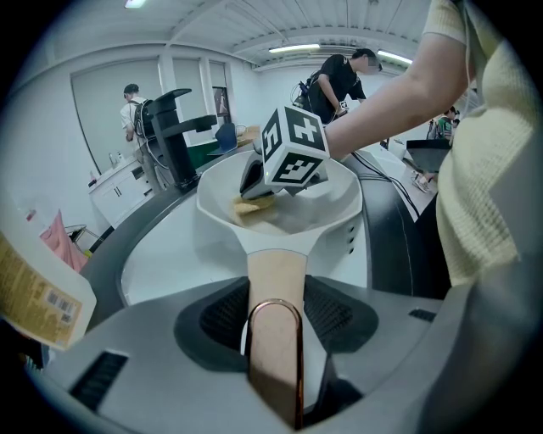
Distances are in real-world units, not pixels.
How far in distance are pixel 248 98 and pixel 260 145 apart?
458.8cm

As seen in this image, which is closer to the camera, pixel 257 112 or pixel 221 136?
pixel 221 136

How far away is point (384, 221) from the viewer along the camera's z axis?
0.502 feet

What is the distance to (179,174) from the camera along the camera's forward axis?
23.0 cm

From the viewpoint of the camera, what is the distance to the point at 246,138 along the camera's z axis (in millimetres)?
2346

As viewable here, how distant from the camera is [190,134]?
7.400 ft

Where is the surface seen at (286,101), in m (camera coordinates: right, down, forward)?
(0.367, -3.756, 3.393)

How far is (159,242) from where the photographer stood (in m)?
0.164

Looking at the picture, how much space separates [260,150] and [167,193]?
22.1cm

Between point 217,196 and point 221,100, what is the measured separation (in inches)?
170.15

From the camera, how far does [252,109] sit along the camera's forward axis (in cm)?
334.9

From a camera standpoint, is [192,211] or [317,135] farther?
[192,211]

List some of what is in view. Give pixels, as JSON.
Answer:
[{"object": "pan", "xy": [339, 198]}]

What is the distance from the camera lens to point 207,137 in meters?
2.699

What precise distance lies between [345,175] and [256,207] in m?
0.206

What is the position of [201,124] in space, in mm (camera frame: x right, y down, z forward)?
(-103, -128, 143)

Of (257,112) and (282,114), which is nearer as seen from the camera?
(282,114)

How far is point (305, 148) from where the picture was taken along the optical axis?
0.406 feet
